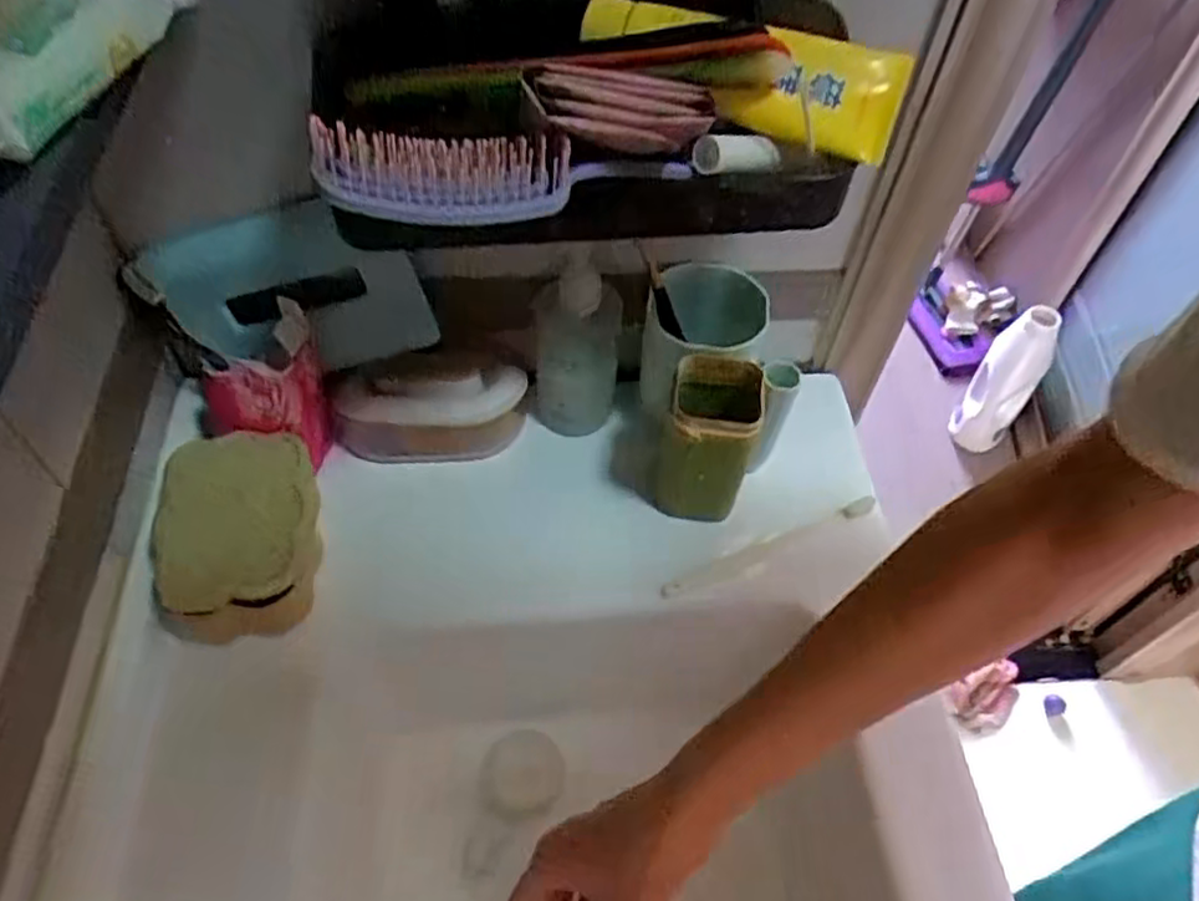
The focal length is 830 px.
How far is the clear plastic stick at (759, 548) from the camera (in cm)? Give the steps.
Edges: (663, 597), (876, 500)
Physical span across the view ≈ 16.1 cm
Span in pixels = √((876 - 663)² + (597 - 500)²) = 234 px
Depth = focal length × physical span / span in pixels = 830 × 16.1 / 234 = 57.1 cm
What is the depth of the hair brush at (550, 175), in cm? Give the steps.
Edges: (310, 146), (781, 166)
Physical span across the view ≈ 20.6 cm
Span in pixels = √((781 - 310)² + (166 - 146)²) = 471 px
Depth = focal length × physical span / span in pixels = 830 × 20.6 / 471 = 36.3 cm
